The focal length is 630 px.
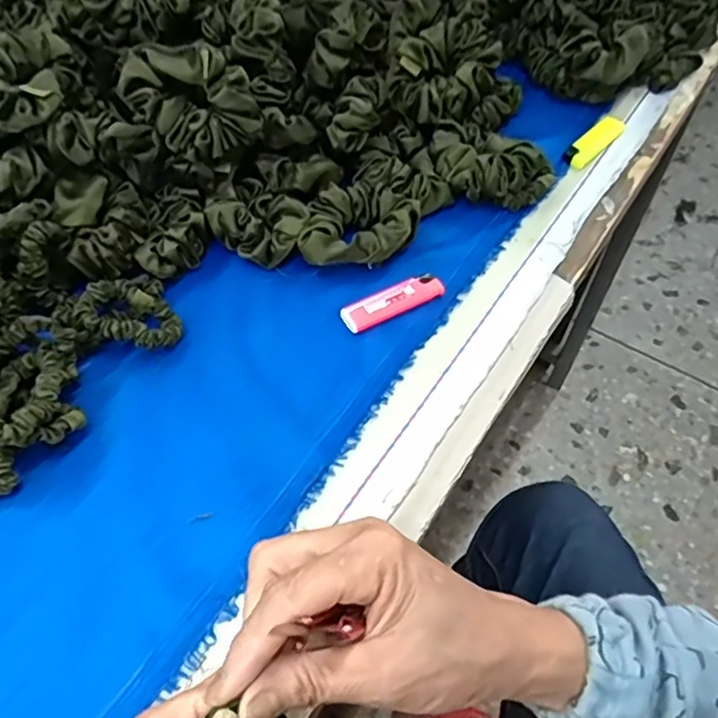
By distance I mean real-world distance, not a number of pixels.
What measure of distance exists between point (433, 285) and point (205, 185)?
0.668ft

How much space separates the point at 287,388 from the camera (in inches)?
18.09

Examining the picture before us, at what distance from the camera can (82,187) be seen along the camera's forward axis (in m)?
0.498

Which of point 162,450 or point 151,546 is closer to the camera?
point 151,546

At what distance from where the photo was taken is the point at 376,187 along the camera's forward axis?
0.533 metres

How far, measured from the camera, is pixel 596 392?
1.399m

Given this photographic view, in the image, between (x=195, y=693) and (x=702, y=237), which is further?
(x=702, y=237)

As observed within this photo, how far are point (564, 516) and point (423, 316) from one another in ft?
0.874

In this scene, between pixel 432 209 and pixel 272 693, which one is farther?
pixel 432 209

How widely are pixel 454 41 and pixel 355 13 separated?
95 millimetres

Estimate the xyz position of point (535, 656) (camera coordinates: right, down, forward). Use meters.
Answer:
(0.072, 0.121, 0.256)

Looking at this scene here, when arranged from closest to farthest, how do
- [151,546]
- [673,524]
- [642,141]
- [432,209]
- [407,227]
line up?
[151,546] → [407,227] → [432,209] → [642,141] → [673,524]

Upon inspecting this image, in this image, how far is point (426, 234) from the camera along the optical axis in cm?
54.5

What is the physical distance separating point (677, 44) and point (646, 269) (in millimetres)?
1055

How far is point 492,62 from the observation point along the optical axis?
0.580 metres

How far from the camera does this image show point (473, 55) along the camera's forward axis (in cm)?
58.6

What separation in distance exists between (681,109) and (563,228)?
0.842 feet

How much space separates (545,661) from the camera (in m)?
0.257

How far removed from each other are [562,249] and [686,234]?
1452 mm

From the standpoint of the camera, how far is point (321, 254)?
19.36 inches

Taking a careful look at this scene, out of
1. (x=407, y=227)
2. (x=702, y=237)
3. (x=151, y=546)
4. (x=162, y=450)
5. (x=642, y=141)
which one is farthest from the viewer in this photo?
(x=702, y=237)

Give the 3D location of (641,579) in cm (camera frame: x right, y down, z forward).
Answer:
(25.4, 19.9, 56.5)

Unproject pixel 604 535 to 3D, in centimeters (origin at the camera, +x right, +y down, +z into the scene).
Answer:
(23.2, 16.7, 59.3)
